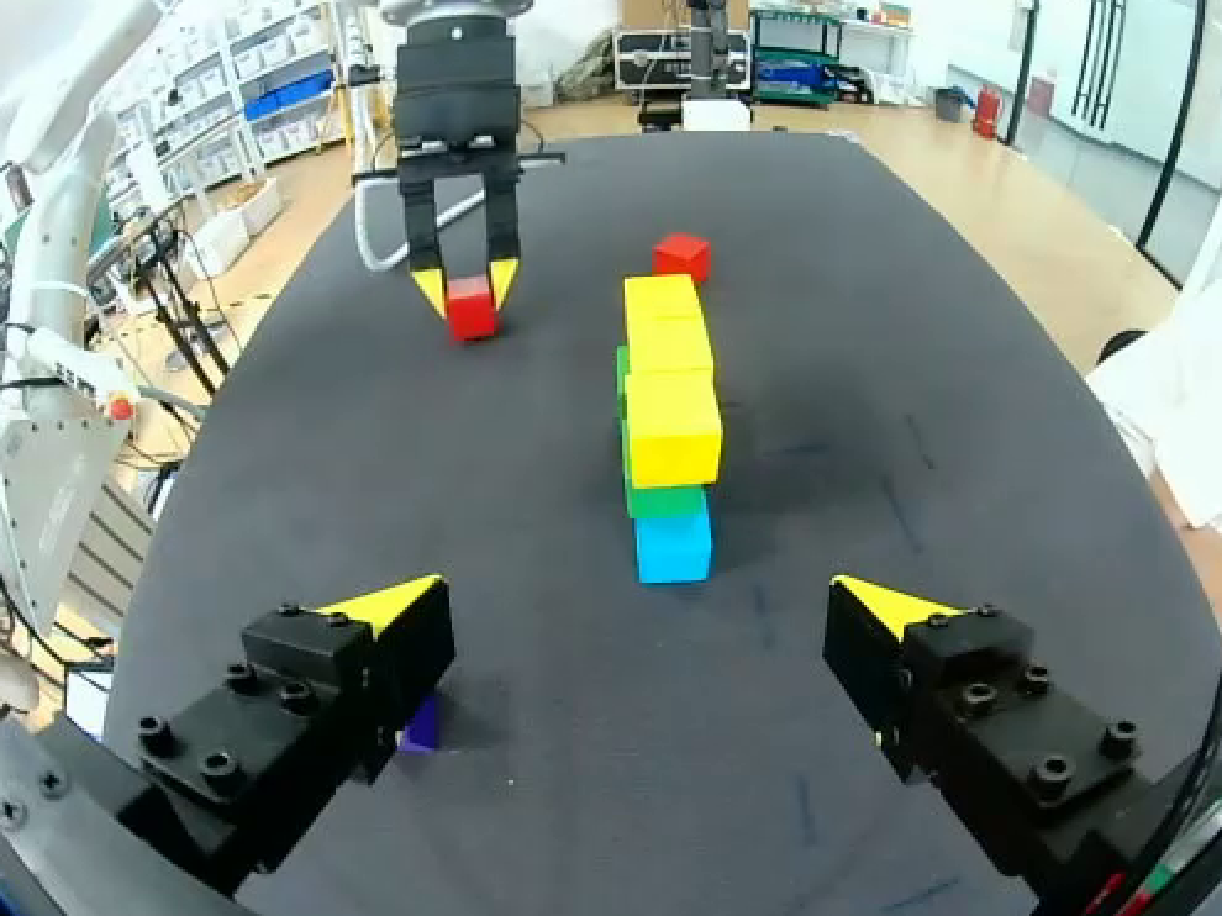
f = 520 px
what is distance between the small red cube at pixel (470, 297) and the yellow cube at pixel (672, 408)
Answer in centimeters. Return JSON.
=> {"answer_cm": 20.5}
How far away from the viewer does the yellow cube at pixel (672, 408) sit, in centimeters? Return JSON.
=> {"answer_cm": 17.5}
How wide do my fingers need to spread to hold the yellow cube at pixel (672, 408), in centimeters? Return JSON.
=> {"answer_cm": 3.1}
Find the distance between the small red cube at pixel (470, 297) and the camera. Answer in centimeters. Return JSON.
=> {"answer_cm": 31.9}
